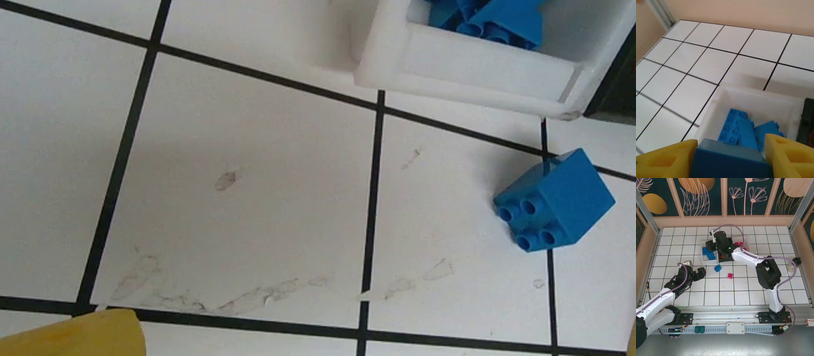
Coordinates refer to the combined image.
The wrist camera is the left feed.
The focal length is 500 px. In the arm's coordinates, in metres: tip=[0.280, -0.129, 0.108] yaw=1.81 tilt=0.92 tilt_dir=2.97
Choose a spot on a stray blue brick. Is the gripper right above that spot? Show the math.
Stray blue brick: pixel (553, 201)
Where the gripper would land: (255, 335)
Error right in the picture: about 0.119 m
Error up in the picture: about 0.055 m
Picture right, in the arm's axes = (cos(yaw), sin(yaw)) = (cos(1.81), sin(1.81)) = (-0.237, 0.972)
Picture up, in the arm's axes = (-sin(yaw), cos(yaw)) = (-0.972, -0.237)
Move = error right * picture right + error up * picture up = 0.119 * (-0.237, 0.972) + 0.055 * (-0.972, -0.237) = (-0.082, 0.103) m
New position = tip + move = (0.280, -0.129) + (-0.082, 0.103) = (0.198, -0.026) m
Length of the move = sqrt((-0.082)^2 + 0.103^2) = 0.132 m
Lined up (within 0.02 m)? 0.132 >= 0.02, so no
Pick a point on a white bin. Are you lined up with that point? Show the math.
White bin: pixel (394, 40)
Where the gripper would land: (255, 335)
Error right in the picture: about 0.032 m
Error up in the picture: about 0.107 m
Picture right, in the arm's axes = (cos(yaw), sin(yaw)) = (cos(1.81), sin(1.81)) = (-0.237, 0.972)
Picture up, in the arm's axes = (-sin(yaw), cos(yaw)) = (-0.972, -0.237)
Move = error right * picture right + error up * picture up = 0.032 * (-0.237, 0.972) + 0.107 * (-0.972, -0.237) = (-0.112, 0.006) m
New position = tip + move = (0.280, -0.129) + (-0.112, 0.006) = (0.168, -0.123) m
Length of the move = sqrt((-0.112)^2 + 0.006^2) = 0.112 m
Lined up (within 0.02 m)? 0.112 >= 0.02, so no
